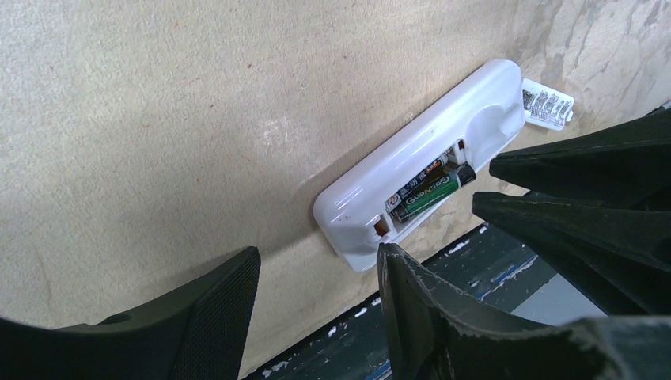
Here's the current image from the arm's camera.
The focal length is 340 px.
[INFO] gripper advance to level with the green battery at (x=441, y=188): 3.0 centimetres
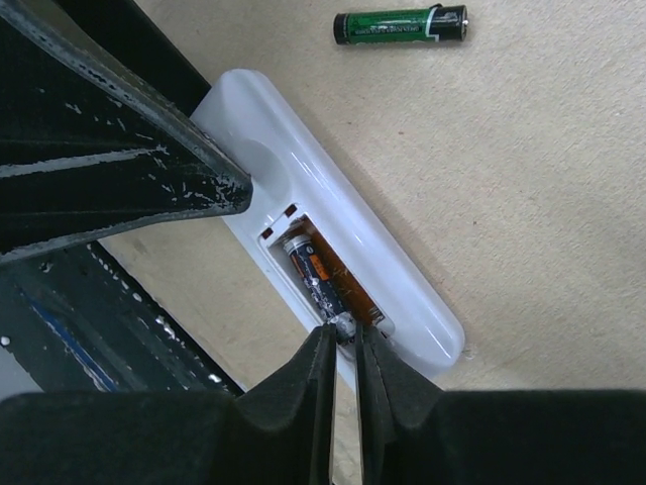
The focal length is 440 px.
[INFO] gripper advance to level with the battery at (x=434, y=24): 5.8 centimetres
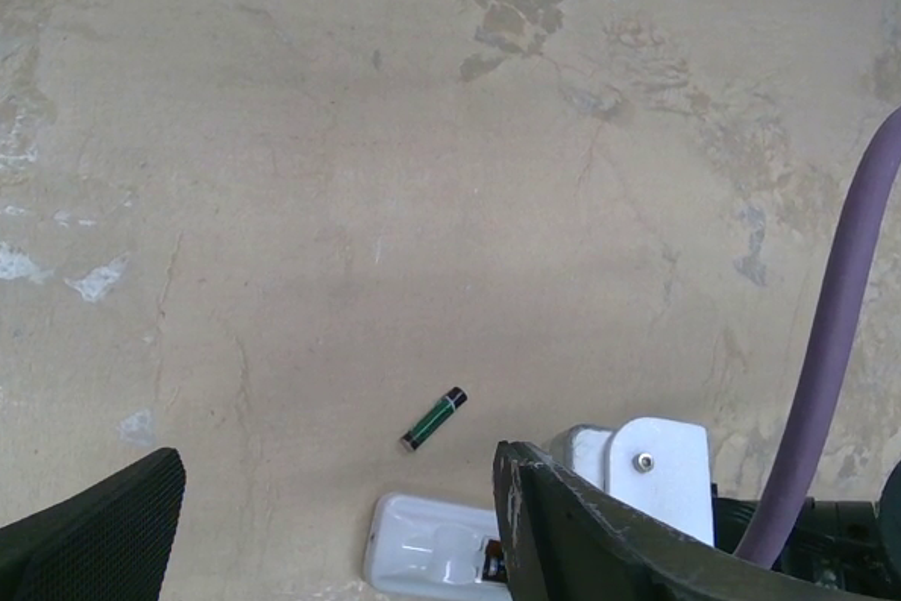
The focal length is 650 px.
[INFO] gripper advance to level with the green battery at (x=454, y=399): 13.2 centimetres
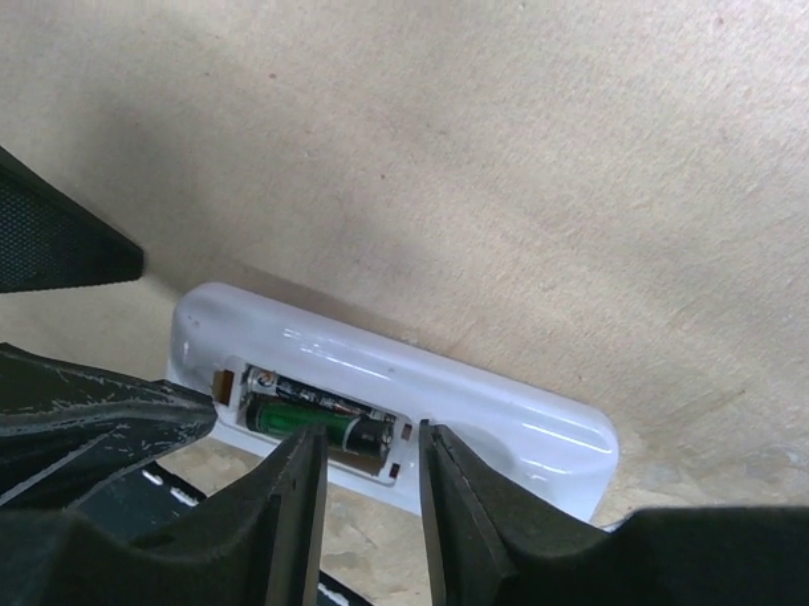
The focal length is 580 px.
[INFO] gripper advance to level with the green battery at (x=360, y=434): 0.6 centimetres
